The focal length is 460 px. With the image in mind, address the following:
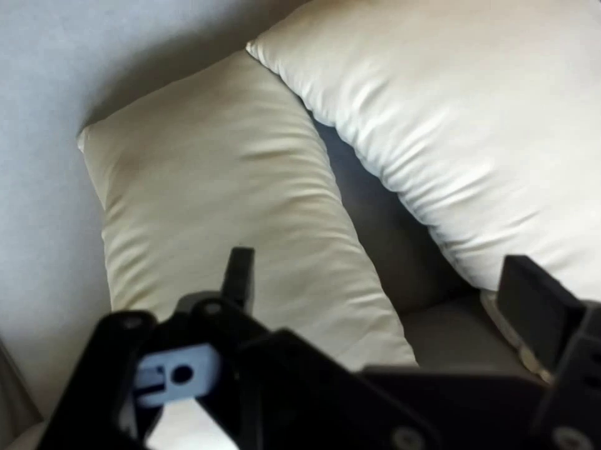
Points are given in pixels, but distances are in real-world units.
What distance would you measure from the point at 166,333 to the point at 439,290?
1.640ft

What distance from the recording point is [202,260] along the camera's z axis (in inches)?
14.73

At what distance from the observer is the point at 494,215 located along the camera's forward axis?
0.394m

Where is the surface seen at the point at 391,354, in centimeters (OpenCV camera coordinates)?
(7.1, 10.2, 36.3)

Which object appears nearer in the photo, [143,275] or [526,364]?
[143,275]

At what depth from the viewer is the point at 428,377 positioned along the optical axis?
95mm

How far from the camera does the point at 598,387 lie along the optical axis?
0.086m

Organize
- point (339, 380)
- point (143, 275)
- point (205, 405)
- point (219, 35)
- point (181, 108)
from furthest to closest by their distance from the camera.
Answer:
point (219, 35)
point (181, 108)
point (143, 275)
point (205, 405)
point (339, 380)

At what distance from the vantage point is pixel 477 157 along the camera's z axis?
386 millimetres

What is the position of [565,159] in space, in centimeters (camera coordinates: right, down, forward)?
(21.0, -5.3, 37.5)

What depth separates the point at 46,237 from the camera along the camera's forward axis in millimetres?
572

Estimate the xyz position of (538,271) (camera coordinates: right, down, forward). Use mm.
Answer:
(73, 14, 144)

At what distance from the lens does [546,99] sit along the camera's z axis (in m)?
0.375

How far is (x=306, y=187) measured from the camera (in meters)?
0.407

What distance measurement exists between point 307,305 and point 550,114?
0.247 m

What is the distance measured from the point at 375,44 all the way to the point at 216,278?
9.38 inches

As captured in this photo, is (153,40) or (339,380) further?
(153,40)

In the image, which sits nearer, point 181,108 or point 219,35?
point 181,108

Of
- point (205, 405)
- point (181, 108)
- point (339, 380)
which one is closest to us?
point (339, 380)

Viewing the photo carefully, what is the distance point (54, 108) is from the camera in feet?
1.759

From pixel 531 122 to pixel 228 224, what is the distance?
0.259 meters

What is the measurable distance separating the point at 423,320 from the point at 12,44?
0.579 metres

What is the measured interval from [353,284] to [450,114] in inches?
6.35
